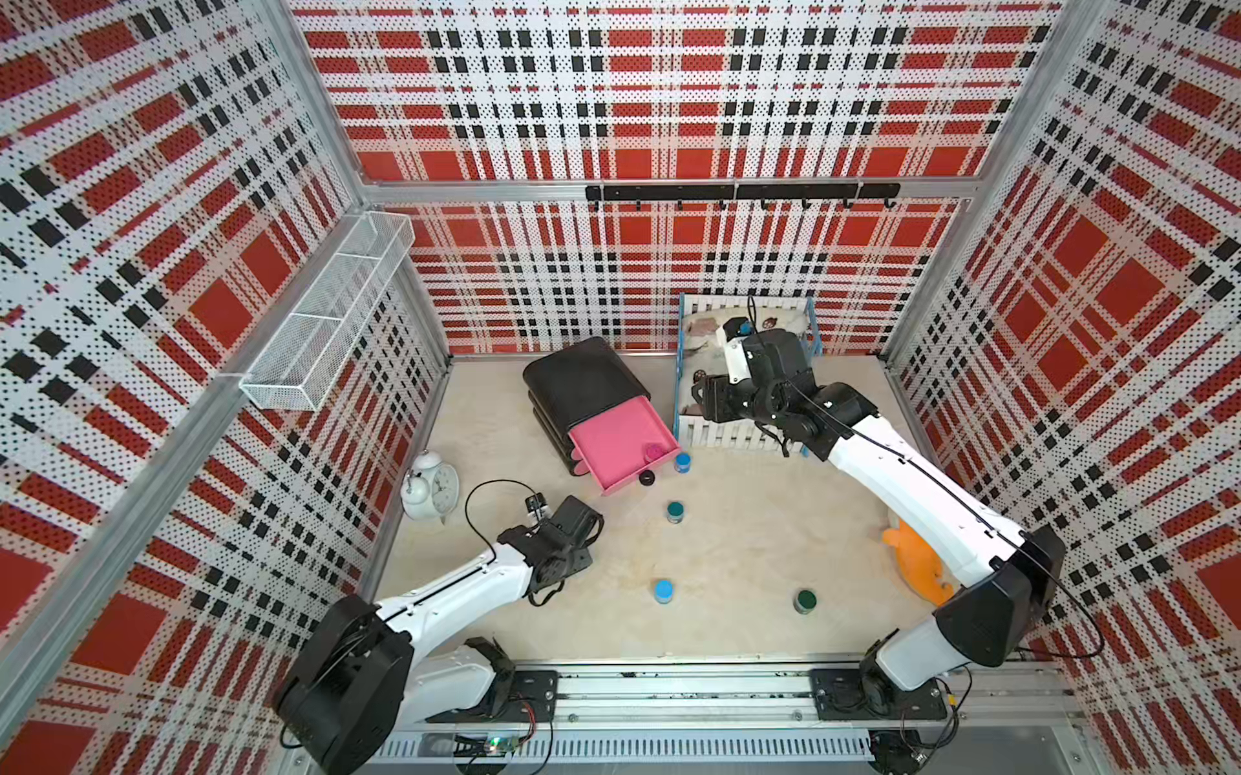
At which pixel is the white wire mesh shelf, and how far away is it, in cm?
(295, 371), 69.7 cm
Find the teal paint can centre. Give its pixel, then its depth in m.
(675, 511), 0.941 m
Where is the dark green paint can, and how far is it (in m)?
(804, 602), 0.814 m
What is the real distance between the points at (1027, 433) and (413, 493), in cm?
109.6
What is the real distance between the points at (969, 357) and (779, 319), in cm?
39.2
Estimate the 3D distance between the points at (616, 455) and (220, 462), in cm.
57.5
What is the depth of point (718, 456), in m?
1.046
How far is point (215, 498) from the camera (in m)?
0.624
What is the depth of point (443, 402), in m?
1.137
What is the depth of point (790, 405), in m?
0.570
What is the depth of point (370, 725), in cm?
41.2
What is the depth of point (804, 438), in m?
0.536
